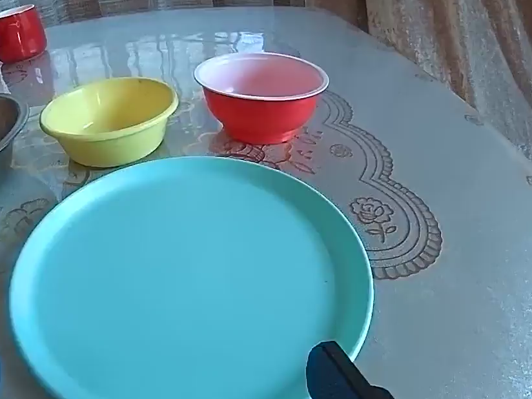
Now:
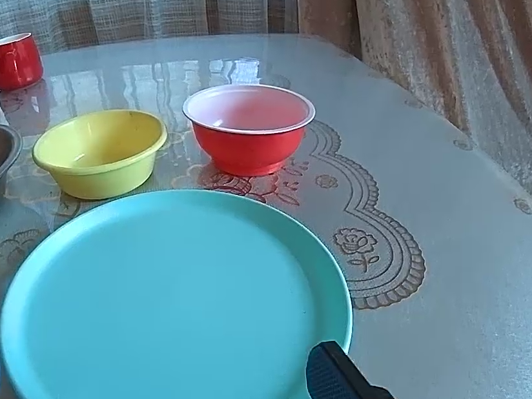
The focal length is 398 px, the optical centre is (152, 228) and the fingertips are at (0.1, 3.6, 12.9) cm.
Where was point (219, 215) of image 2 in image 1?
[235, 183]
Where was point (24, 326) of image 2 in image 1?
[35, 299]
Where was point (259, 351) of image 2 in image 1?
[280, 323]
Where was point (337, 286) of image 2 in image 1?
[358, 257]
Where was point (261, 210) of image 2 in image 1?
[277, 178]
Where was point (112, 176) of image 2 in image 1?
[123, 143]
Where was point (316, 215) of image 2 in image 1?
[331, 184]
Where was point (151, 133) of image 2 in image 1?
[162, 100]
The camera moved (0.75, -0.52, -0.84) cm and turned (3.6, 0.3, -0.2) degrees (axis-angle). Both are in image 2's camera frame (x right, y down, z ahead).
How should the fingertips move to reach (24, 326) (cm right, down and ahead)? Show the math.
Same point in image 1: (35, 299)
Lens distortion: small
Corrected for the turn = (35, 299) rotated by (-3.6, -0.3, 0.2) degrees = (31, 325)
Parallax in x = 31 - 24 = 7 px, too small to triangulate
Depth by eye ≈ 22.3 cm
Right of the camera ≈ -7.6 cm
Down from the camera ≈ 5.8 cm
From the fingertips = (right, down, depth) - fingertips = (-7.6, 5.8, 22.3) - (0.1, 3.6, 12.9) = (-7.7, 2.2, 9.4) cm
If I closed now, would that point be between the fingertips? no
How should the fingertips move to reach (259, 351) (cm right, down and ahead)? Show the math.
Same point in image 1: (280, 323)
Lens distortion: small
Corrected for the turn = (280, 323) rotated by (-3.6, -0.3, 0.2) degrees = (280, 350)
Parallax in x = 280 - 259 = 21 px
Pixels from centre = 280 - 152 = 128 px
Depth = (focal length · move right - pixels from centre · move ahead) / parallax = (398 · 0.75 - 128 · (-0.84)) / 21 = (298.5 - (-107.52)) / 21 = 406.02 / 21 = 19.3 cm
Right of the camera ≈ 5.5 cm
Down from the camera ≈ 6.4 cm
From the fingertips = (right, down, depth) - fingertips = (5.5, 6.4, 19.3) - (0.1, 3.6, 12.9) = (5.4, 2.8, 6.4) cm
If I closed now, would that point be between the fingertips? no
